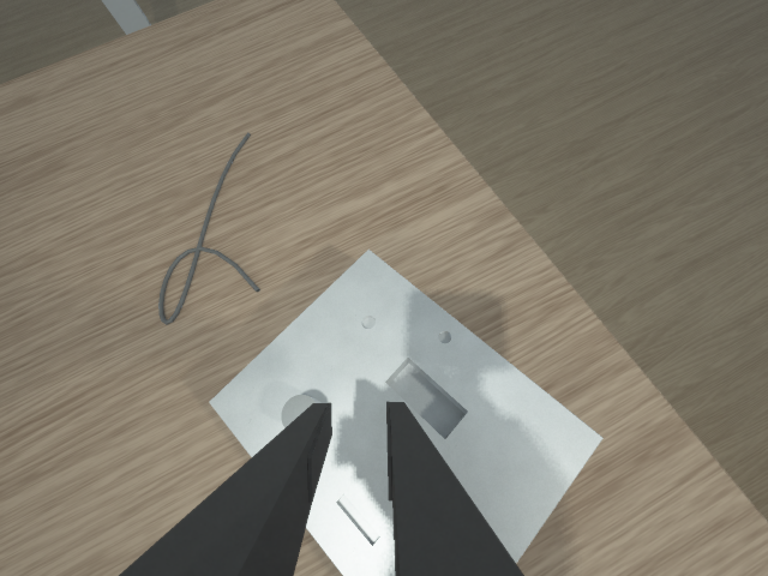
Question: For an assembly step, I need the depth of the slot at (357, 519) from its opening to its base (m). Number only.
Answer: 0.004

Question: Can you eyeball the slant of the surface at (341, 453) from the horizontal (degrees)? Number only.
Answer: 0

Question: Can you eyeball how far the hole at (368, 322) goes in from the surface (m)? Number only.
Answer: 0.004

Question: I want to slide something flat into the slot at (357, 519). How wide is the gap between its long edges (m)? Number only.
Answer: 0.005

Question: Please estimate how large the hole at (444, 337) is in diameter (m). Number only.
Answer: 0.008

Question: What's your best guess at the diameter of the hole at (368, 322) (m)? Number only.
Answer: 0.009

